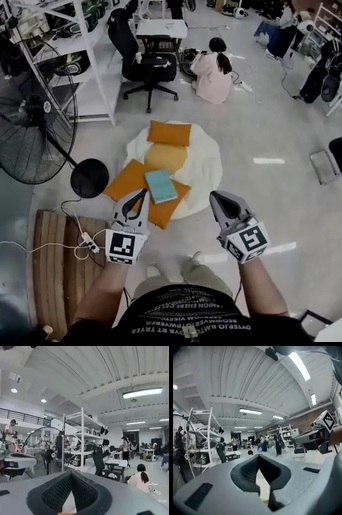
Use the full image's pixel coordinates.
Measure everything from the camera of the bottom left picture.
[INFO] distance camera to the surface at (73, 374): 1.6m
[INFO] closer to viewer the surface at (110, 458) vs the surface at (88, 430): the surface at (88, 430)
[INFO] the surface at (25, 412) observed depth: 5.2m
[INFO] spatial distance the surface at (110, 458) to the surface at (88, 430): 1.4m
